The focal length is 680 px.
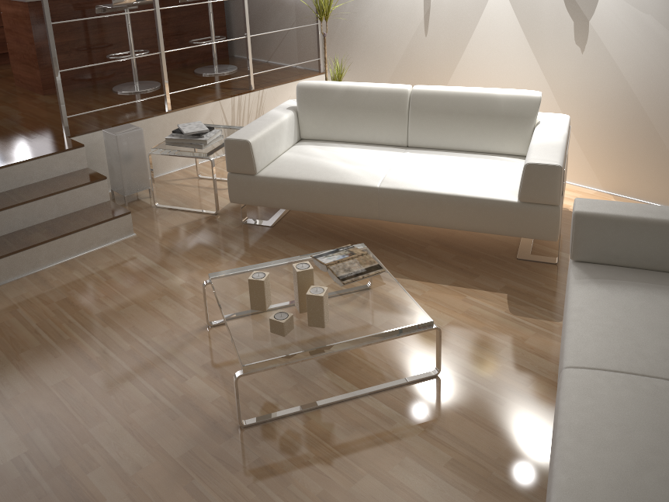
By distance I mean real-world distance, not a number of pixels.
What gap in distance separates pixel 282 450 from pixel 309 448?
89 millimetres

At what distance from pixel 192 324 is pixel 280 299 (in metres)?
0.54

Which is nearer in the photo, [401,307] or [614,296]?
[614,296]

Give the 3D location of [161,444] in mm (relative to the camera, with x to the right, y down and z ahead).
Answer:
(-600, 656, 2474)

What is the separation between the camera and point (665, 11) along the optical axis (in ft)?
11.8

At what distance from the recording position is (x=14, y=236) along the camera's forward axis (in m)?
3.66

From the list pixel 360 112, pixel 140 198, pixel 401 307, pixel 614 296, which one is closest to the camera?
pixel 614 296

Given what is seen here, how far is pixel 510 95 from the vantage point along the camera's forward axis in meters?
3.71

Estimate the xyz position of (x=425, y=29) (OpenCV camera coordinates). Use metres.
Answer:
(0.66, -1.59, 4.75)

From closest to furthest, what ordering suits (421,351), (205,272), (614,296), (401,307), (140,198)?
1. (614,296)
2. (401,307)
3. (421,351)
4. (205,272)
5. (140,198)

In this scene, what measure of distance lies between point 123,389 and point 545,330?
5.71 ft

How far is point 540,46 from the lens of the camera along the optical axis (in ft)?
13.7

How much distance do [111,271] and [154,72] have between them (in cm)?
292

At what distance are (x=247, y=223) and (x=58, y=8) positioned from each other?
8.74 ft

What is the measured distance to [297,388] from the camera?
271cm

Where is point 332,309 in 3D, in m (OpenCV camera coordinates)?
(-0.01, 0.22, 2.72)

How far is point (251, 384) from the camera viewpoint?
274 centimetres

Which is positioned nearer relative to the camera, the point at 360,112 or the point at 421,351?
the point at 421,351

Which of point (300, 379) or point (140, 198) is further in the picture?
point (140, 198)

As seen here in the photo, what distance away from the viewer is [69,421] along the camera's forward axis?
2.59 meters

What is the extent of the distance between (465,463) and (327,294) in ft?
2.39

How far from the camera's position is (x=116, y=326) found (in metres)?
3.13

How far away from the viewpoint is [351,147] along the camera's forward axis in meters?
4.00
